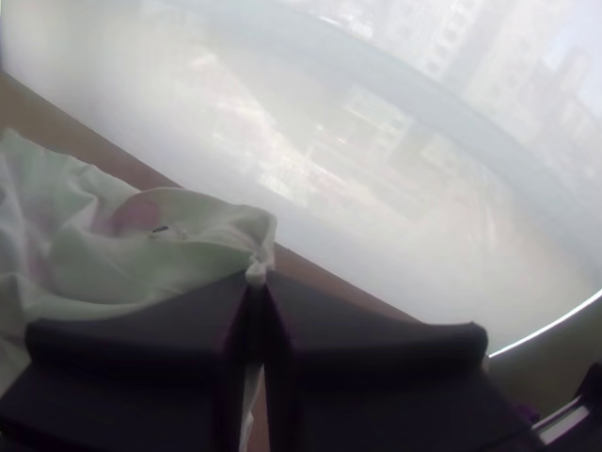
Relative to the camera, point (251, 81) sits at a depth of 52.7 cm.
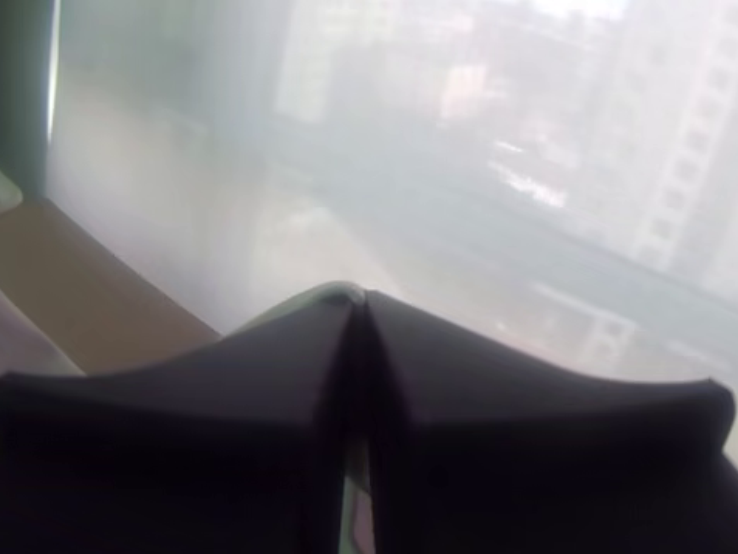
Relative to the camera, point (317, 98) sits at a depth of 72.9 cm.
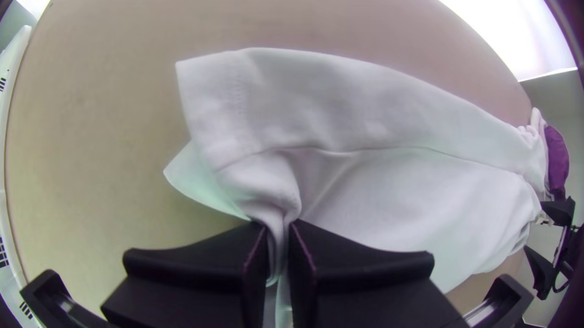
Relative to the camera, the t-shirt near (365, 183) sits at a depth of 12.5 cm.
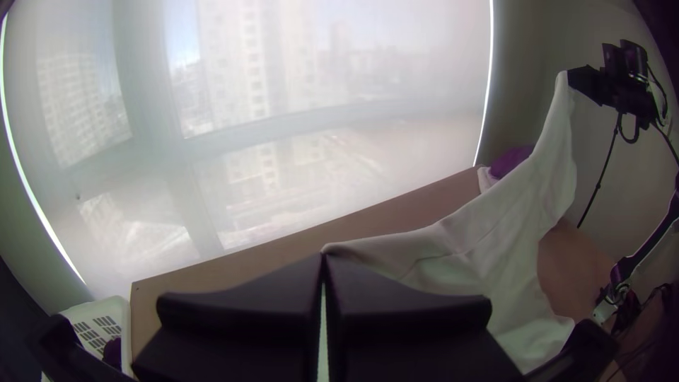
Relative to the camera, point (138, 222) sits at a depth of 58.1 cm.
